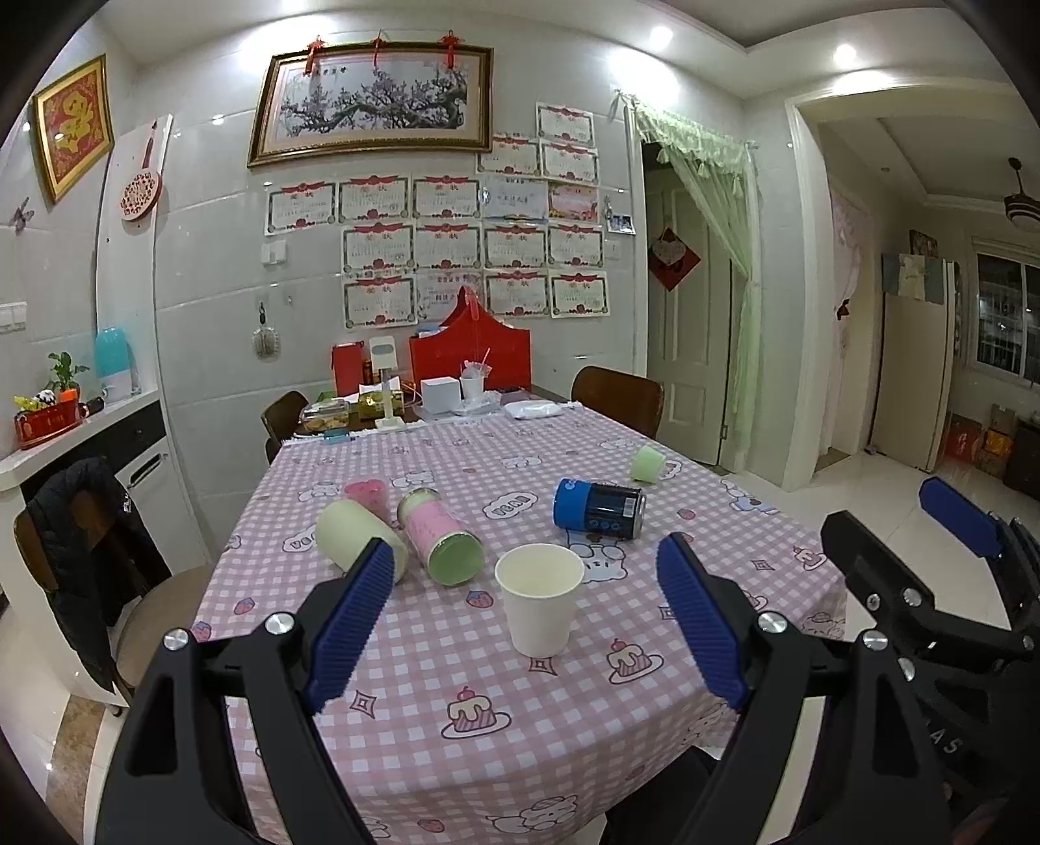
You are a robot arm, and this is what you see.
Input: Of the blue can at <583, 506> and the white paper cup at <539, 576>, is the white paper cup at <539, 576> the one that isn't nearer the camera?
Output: No
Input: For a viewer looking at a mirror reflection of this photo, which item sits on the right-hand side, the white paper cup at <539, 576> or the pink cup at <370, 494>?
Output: The pink cup
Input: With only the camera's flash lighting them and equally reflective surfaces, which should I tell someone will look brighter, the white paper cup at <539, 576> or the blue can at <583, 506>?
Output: The white paper cup
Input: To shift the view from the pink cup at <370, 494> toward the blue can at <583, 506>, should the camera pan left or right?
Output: Right
